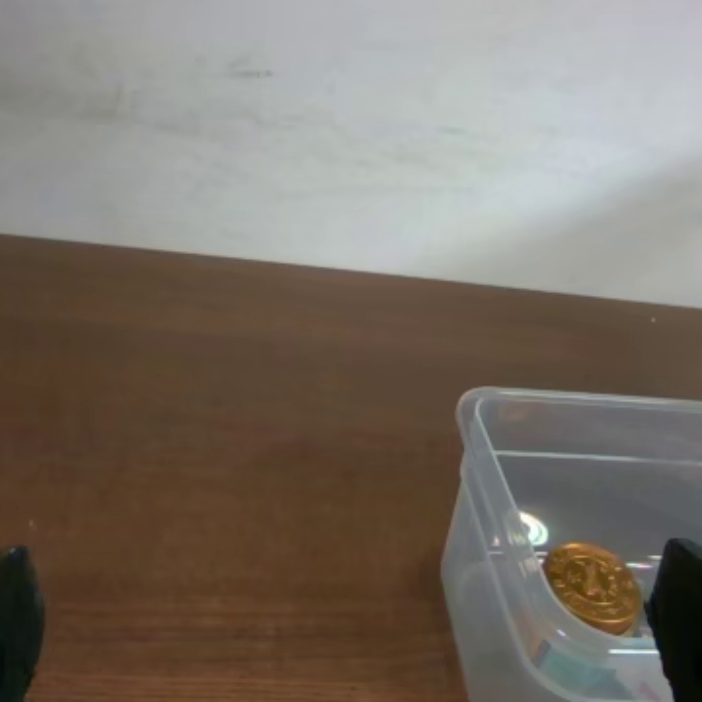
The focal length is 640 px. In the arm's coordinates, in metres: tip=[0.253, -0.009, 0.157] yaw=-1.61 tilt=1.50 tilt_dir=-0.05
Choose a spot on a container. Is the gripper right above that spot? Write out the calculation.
Container: at (621, 474)
Going straight down, the gripper lands: below the image
Error right in the image ≈ 0.147 m
Error up in the image ≈ 0.167 m
Image right, in the arm's axes = (cos(yaw), sin(yaw)) = (cos(-1.61), sin(-1.61)) = (-0.039, -0.999)
Image up, in the arm's axes = (-sin(yaw), cos(yaw)) = (0.999, -0.039)
Move = error right · image right + error up · image up = 0.147 · (-0.039, -0.999) + 0.167 · (0.999, -0.039) = (0.161, -0.153) m
Goal = tip + move = (0.253, -0.009) + (0.161, -0.153) = (0.414, -0.162) m
Distance to move = √(0.161² + (-0.153)²) = 0.222 m
Lined up (within 0.02 m)? 0.222 ≥ 0.02, so no
